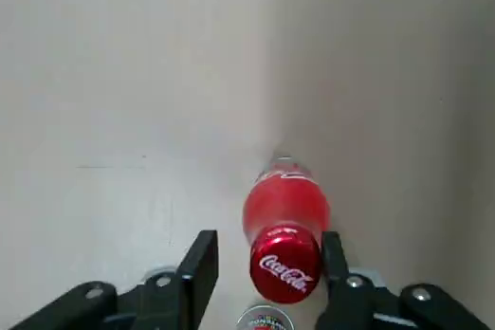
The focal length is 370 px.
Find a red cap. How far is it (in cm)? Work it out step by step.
Location: (284, 252)
Edges: (285, 225), (285, 302)
Span in the image = 302 - 225 = 77 px
Physical span ≈ 3.0 cm
Depth = focal length * physical span / span in the image = 370 * 3.0 / 77 = 14.4 cm
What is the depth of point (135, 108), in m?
0.32
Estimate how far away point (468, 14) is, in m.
0.32
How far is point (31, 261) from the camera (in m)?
0.33
